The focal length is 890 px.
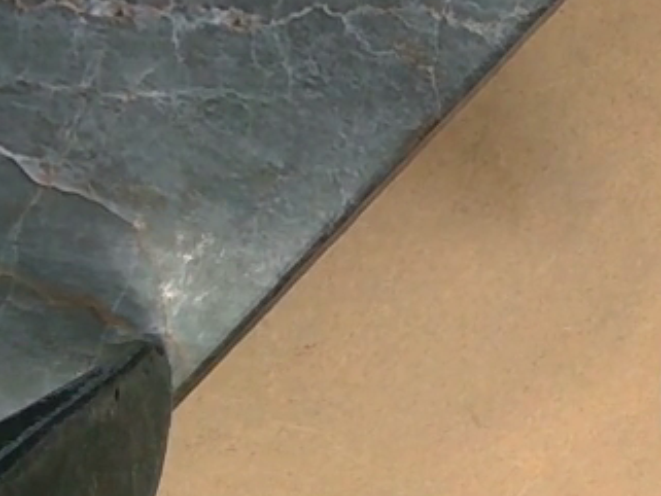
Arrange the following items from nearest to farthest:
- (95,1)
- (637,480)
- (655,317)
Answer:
(95,1), (655,317), (637,480)

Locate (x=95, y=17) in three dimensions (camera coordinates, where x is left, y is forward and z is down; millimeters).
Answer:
(31, 124, -31)

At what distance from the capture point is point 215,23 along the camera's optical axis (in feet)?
0.42

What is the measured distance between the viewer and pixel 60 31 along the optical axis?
12.4 centimetres

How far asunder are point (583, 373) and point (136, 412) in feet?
0.31

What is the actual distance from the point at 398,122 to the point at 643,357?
0.273ft

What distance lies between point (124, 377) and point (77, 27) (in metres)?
0.05

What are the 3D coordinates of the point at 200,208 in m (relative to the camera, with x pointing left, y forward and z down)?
(0.020, 0.142, -0.006)

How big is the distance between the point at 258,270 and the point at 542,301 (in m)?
0.06

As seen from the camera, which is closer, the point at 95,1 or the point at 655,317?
the point at 95,1

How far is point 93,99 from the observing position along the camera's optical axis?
0.13 m

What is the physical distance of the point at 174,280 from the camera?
0.483 feet

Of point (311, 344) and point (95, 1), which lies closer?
point (95, 1)

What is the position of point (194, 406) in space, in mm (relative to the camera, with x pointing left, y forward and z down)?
(24, 161, 28)

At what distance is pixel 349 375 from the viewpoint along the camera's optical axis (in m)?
0.17

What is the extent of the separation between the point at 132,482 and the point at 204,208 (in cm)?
4.3

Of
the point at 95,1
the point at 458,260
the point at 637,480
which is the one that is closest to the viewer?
the point at 95,1

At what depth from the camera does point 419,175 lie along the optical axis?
150mm

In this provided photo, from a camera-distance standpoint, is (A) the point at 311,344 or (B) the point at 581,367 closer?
(A) the point at 311,344

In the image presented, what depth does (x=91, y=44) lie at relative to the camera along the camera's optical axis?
126mm

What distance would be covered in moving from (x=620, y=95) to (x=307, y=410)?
0.266ft

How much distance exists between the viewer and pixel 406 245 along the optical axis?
0.511ft

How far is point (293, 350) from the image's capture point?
0.526ft
